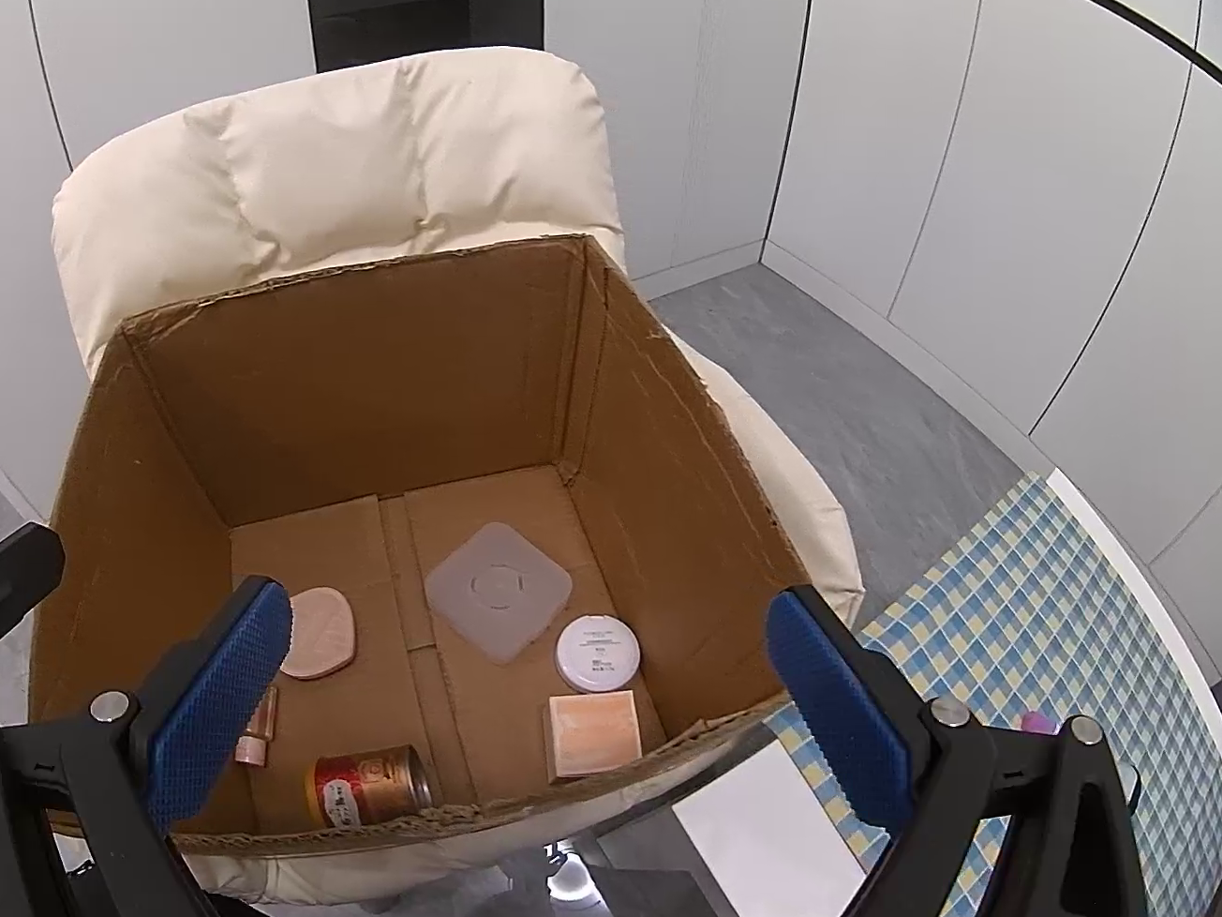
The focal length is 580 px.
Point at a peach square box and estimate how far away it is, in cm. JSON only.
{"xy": [594, 734], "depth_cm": 29.8}
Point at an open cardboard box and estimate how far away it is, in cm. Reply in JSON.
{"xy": [374, 411], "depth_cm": 39.0}
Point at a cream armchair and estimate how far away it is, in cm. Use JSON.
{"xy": [374, 157], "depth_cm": 45.7}
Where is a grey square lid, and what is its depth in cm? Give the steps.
Location: (498, 591)
Edge pixels: (456, 548), (543, 632)
Span in pixels = sqrt((543 - 456)^2 + (632 - 548)^2) = 121 px
Actual span ≈ 8.4 cm
Depth = focal length * actual span / span in pixels = 580 * 8.4 / 121 = 40.3 cm
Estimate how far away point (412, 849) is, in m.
0.290
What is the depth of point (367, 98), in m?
0.438
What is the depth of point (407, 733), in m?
0.332
